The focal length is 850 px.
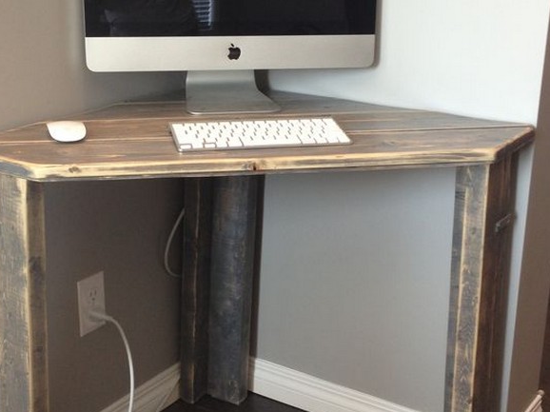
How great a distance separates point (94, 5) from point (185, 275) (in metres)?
0.70

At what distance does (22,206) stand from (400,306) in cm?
91

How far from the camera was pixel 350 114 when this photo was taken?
167cm

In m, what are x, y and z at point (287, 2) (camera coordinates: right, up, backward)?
(0.03, 0.40, -1.67)

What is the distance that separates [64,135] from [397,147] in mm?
547

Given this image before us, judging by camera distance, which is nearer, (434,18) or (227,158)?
(227,158)

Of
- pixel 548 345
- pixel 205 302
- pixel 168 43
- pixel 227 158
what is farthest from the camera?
pixel 548 345

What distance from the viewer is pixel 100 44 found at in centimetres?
157

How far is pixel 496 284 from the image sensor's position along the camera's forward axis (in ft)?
5.31

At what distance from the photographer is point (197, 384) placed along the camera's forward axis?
2.07 meters

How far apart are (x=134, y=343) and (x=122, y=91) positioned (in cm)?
58

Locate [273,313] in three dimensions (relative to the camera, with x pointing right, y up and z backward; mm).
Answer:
(-4, -262, -2064)

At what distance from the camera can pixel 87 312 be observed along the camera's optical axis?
5.77 ft

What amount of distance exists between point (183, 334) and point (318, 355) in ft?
1.08

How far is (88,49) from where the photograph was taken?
1567 millimetres

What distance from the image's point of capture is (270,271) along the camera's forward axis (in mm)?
2039

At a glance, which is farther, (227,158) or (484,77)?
(484,77)

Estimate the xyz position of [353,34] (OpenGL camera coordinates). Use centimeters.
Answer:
(16, 35, -172)

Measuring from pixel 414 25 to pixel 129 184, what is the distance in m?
0.68

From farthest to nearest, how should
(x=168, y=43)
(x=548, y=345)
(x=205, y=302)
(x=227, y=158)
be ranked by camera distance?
(x=548, y=345) > (x=205, y=302) > (x=168, y=43) > (x=227, y=158)

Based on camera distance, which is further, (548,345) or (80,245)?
(548,345)

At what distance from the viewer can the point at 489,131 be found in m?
1.56

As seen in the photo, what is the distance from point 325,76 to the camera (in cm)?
186
